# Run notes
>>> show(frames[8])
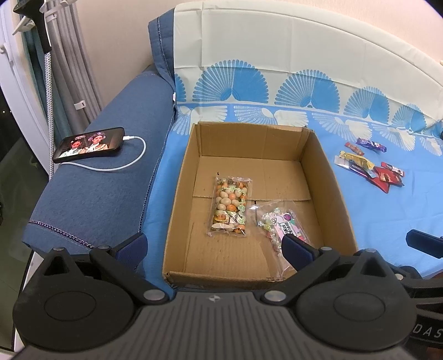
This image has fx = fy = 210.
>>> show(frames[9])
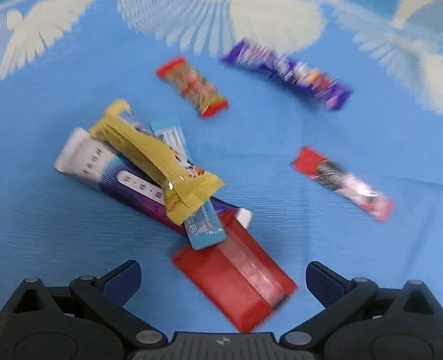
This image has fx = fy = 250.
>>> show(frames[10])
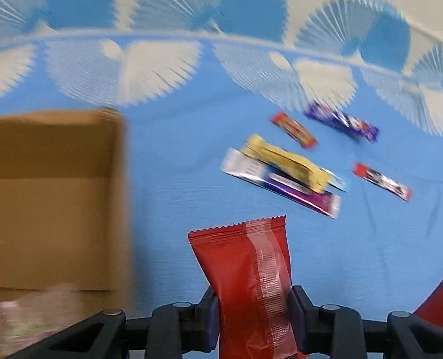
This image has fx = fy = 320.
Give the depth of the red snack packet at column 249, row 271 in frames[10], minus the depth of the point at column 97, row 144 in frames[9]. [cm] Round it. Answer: -5cm
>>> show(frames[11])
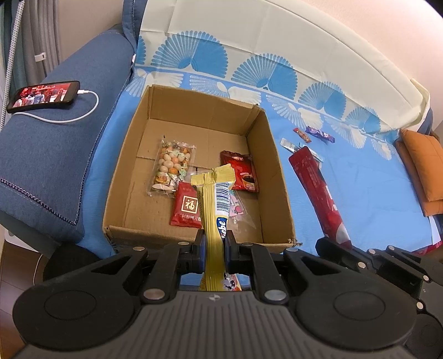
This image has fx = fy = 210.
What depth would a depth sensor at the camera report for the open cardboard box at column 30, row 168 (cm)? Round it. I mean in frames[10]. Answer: Approximately 32cm
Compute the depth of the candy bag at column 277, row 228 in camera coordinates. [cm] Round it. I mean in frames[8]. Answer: Approximately 36cm
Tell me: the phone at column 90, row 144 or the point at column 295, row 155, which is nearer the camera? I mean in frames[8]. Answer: The phone at column 90, row 144
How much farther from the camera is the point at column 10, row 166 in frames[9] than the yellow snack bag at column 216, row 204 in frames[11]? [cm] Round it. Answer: 2cm
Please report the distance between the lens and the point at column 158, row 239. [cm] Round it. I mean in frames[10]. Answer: Approximately 35cm
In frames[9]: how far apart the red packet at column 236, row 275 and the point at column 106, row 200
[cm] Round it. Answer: Approximately 11cm
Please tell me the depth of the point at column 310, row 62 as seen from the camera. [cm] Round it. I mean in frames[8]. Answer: Approximately 59cm
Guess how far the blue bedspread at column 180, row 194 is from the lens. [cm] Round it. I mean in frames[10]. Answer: Approximately 39cm
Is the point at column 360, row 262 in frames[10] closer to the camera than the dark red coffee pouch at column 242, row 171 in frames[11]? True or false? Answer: True
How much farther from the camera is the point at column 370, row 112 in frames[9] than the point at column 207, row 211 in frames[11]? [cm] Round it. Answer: 9cm
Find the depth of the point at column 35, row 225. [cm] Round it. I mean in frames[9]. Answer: Approximately 16cm
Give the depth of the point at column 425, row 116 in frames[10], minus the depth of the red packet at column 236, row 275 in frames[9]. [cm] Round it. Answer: 39cm
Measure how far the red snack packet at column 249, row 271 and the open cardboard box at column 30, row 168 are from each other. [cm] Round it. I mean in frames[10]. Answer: Approximately 30cm
